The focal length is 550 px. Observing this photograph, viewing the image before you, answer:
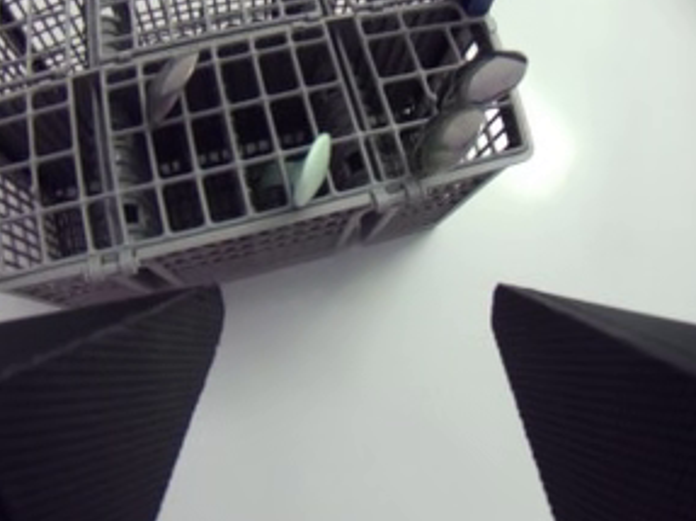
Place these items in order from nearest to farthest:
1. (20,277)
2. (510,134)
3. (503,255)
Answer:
(20,277) < (510,134) < (503,255)

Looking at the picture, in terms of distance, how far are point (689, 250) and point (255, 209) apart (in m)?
0.307

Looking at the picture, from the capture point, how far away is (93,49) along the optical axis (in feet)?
0.597

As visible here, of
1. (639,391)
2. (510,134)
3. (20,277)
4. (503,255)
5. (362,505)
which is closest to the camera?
(639,391)

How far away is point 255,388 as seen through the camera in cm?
28.6

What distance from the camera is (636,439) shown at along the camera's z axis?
66 millimetres

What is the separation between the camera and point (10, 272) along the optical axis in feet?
0.542

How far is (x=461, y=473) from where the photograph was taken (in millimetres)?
290

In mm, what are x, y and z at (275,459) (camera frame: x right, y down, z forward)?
(-38, 108, 281)

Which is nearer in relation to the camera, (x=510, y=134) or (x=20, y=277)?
(x=20, y=277)

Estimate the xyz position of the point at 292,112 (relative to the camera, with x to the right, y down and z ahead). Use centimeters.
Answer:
(-2.0, -5.3, 19.3)

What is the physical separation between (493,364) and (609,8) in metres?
0.286

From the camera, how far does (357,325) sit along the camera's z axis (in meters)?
0.298

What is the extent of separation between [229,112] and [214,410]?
0.550ft

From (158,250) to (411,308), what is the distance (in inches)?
6.44

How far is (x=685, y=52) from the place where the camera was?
364mm

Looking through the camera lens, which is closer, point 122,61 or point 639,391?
point 639,391

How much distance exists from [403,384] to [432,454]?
0.144 feet

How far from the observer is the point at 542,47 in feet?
1.132

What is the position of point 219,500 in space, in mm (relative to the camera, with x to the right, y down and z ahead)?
(-68, 132, 273)

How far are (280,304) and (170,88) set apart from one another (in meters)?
0.159

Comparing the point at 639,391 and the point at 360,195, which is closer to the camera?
the point at 639,391

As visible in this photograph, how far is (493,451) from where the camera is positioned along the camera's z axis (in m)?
0.294
